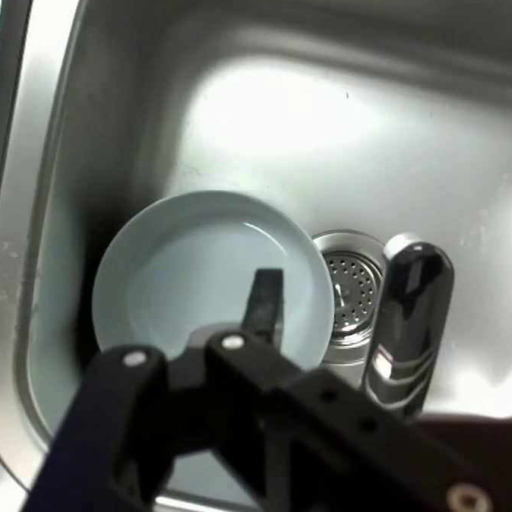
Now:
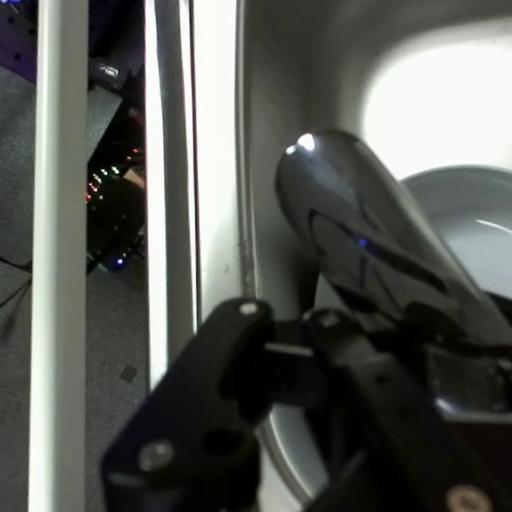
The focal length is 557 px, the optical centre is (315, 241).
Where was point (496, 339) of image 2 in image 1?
moved
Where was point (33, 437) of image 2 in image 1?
out of view
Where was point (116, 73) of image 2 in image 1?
out of view
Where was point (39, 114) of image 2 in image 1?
out of view
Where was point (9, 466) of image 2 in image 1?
out of view
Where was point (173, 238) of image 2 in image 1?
out of view
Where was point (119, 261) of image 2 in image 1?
out of view
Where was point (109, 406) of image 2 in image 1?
out of view
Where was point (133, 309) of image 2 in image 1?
out of view
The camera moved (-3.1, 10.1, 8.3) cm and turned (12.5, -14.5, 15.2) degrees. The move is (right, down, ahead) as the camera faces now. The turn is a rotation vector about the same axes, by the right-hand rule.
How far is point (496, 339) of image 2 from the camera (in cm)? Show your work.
In image 1: it moved, so can't triangulate
Depth ≈ 13.4 cm
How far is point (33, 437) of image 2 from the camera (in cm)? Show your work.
In image 1: out of view, so can't triangulate
Depth ≈ 21.0 cm
